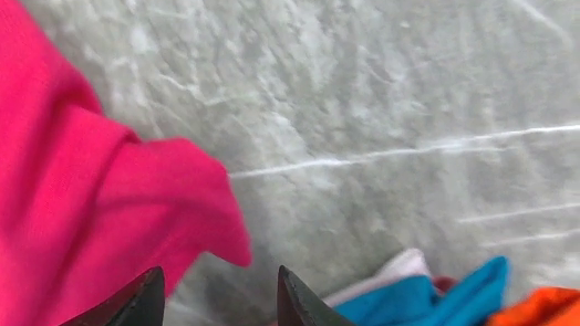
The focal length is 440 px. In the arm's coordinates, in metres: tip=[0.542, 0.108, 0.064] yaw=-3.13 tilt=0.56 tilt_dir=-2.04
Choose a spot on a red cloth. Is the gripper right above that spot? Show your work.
Red cloth: pixel (22, 204)
Going straight down, the gripper lands at: (203, 246)
Error right in the image: about -0.060 m
Error up in the image: about 0.028 m
Image right, in the arm's axes = (cos(yaw), sin(yaw)) = (cos(-3.13), sin(-3.13)) = (-1.000, -0.012)
Image up, in the arm's axes = (-sin(yaw), cos(yaw)) = (0.012, -1.000)
Move = error right * image right + error up * image up = -0.060 * (-1.000, -0.012) + 0.028 * (0.012, -1.000) = (0.060, -0.027) m
New position = tip + move = (0.542, 0.108) + (0.060, -0.027) = (0.602, 0.081) m
Length of the move = sqrt(0.060^2 + (-0.027)^2) = 0.066 m
Lined up (within 0.02 m)? 0.066 >= 0.02, so no
